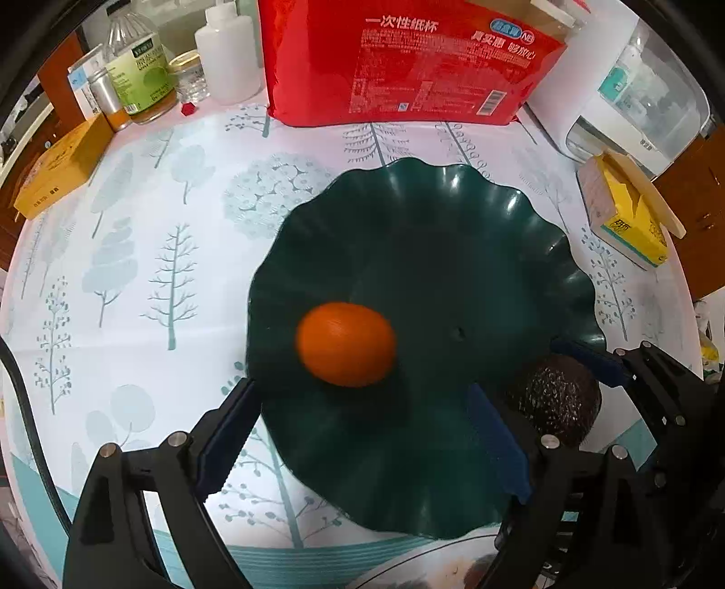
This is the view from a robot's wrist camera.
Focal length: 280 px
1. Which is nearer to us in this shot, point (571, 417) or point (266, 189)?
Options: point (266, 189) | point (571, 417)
point (571, 417)
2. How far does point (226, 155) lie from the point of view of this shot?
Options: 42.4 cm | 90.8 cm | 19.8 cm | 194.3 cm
19.8 cm
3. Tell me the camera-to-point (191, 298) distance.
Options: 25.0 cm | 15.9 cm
15.9 cm
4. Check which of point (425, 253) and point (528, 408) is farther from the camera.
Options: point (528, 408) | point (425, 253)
point (425, 253)
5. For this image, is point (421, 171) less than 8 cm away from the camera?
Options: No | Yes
No
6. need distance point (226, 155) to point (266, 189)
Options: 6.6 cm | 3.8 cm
6.6 cm
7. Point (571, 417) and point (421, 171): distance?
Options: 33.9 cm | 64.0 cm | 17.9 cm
17.9 cm
